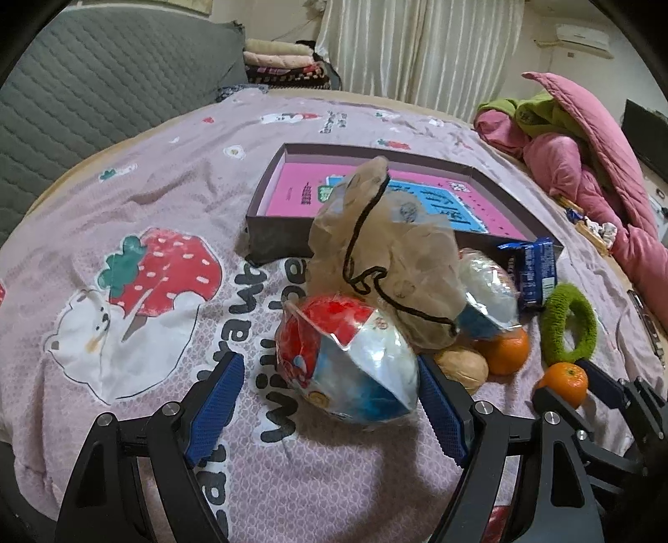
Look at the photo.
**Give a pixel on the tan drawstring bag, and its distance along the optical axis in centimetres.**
x=388, y=251, 10 centimetres

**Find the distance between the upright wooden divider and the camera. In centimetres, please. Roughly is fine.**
This image doesn't seem to have an upright wooden divider in it.

